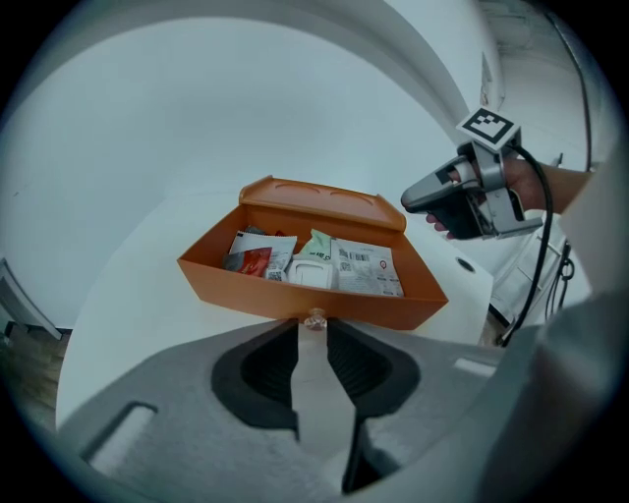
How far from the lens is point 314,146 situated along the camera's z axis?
418 mm

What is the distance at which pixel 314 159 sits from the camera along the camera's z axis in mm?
449

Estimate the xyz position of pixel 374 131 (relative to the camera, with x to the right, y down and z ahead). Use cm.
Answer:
(22.3, -45.1, 44.7)

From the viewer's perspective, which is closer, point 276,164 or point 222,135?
point 222,135

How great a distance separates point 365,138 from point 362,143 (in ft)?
0.082

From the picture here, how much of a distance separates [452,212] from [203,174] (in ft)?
1.812

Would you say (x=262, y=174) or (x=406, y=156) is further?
(x=406, y=156)

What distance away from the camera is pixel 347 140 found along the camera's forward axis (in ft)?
1.451

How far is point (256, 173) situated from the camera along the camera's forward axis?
1.326ft

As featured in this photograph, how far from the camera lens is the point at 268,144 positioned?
36.5cm

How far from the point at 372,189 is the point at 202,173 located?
0.657 m

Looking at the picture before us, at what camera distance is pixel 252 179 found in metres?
0.411

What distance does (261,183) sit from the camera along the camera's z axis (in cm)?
24.4

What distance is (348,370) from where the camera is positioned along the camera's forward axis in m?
0.075

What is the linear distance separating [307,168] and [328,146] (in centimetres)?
10.4

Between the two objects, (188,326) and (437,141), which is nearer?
(188,326)

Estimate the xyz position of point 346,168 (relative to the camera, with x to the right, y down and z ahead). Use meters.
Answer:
(0.117, -0.313, 0.515)
